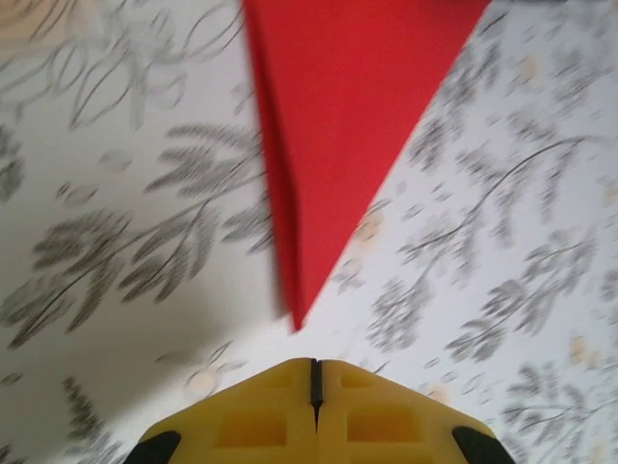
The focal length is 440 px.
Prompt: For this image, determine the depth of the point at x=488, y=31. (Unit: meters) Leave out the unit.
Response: 0.153

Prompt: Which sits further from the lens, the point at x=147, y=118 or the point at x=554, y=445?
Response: point at x=554, y=445

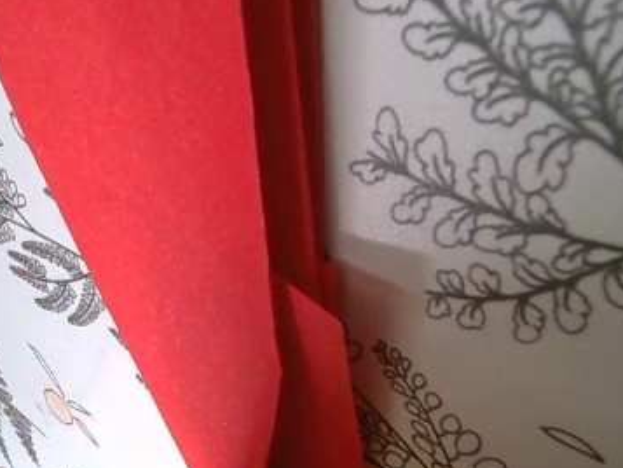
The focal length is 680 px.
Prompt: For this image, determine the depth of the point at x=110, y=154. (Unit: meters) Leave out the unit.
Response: 0.075

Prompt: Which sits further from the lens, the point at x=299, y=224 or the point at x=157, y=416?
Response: point at x=157, y=416

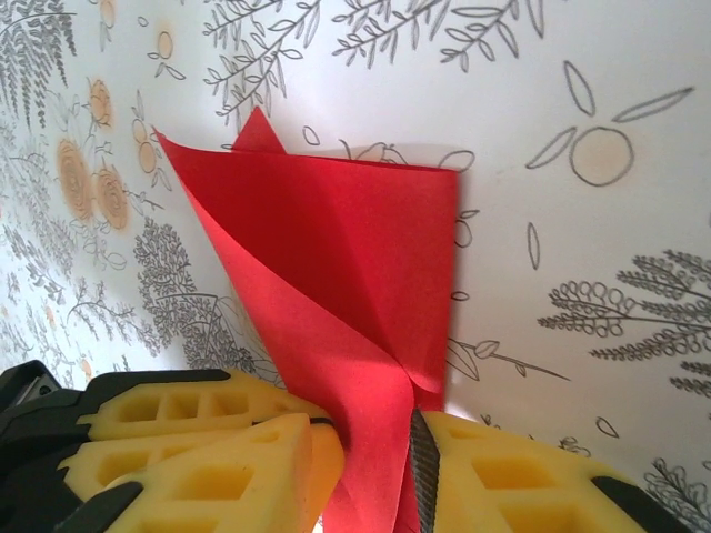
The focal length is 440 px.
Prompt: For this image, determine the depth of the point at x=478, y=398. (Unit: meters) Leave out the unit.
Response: 0.095

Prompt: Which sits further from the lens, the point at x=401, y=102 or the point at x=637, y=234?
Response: point at x=401, y=102

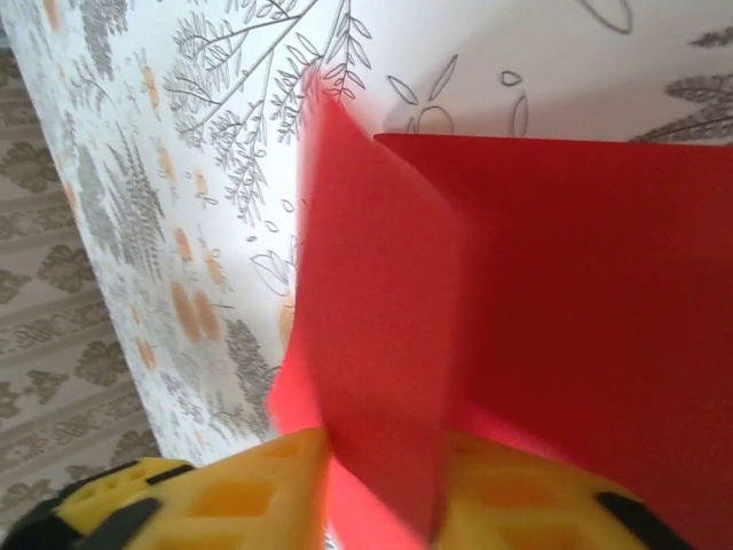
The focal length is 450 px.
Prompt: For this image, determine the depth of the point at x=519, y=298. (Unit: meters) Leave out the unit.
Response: 0.080

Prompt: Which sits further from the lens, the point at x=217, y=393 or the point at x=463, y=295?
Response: point at x=217, y=393

